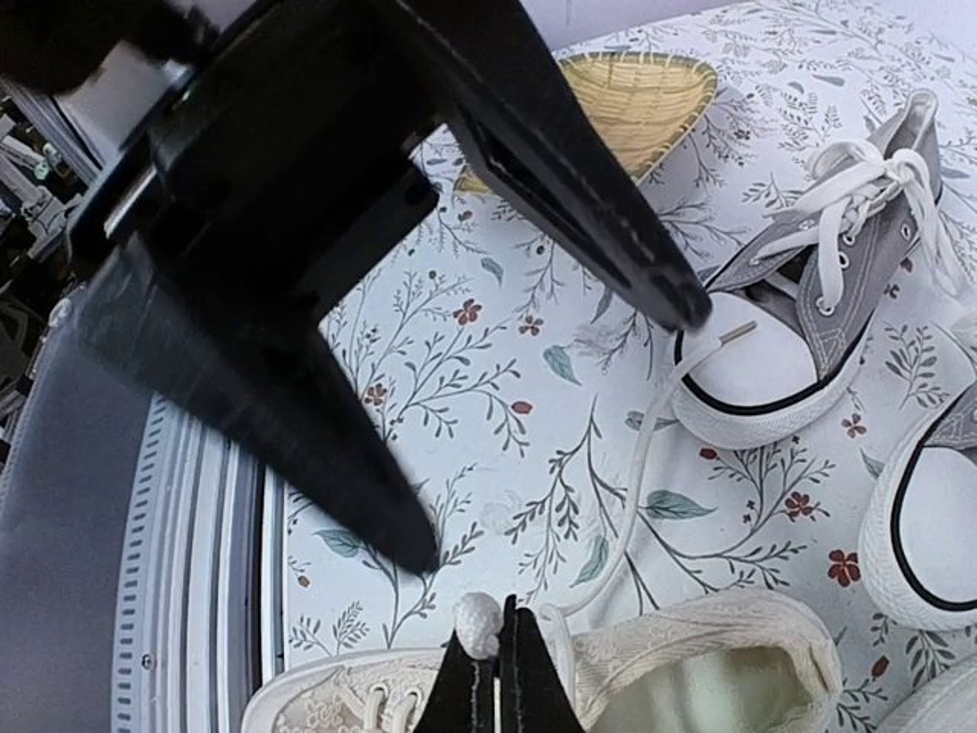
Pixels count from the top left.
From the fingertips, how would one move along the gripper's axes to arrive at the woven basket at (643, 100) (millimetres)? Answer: right 128 millimetres, up 122 millimetres, forward 379 millimetres
